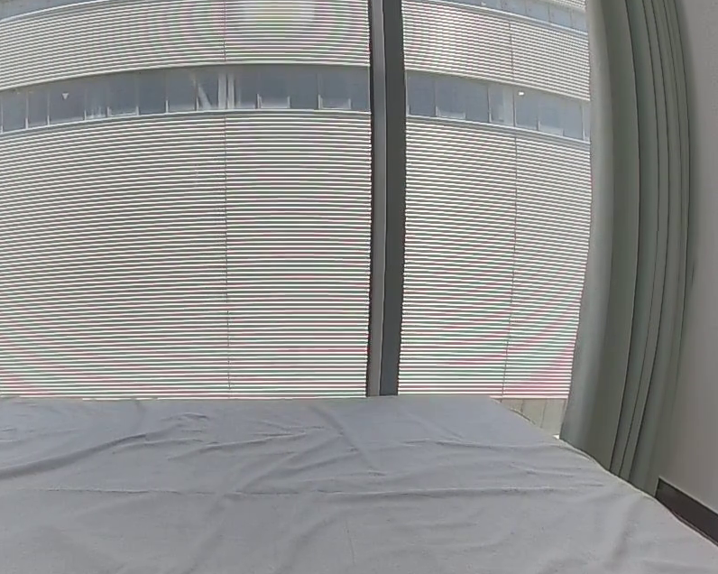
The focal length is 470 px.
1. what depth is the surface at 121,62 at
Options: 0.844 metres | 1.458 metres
1.458 metres
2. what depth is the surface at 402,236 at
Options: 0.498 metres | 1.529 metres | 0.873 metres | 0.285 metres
1.529 metres
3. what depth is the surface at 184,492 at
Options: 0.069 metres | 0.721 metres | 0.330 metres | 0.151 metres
0.721 metres
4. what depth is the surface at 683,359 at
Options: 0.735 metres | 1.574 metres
1.574 metres
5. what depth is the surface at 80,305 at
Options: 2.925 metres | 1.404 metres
1.404 metres
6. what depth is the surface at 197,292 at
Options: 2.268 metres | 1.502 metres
1.502 metres
